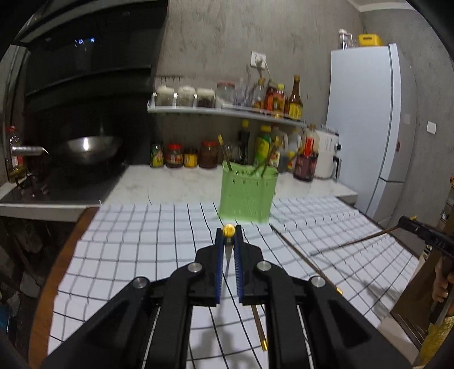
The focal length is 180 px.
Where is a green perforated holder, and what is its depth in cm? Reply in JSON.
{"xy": [246, 196], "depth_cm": 43.0}
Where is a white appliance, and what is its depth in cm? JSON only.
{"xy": [369, 135], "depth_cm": 67.8}
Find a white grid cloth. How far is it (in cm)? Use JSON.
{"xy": [126, 242], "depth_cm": 31.1}
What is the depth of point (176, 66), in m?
0.658
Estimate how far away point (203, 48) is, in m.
0.645
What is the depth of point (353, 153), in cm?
80.9
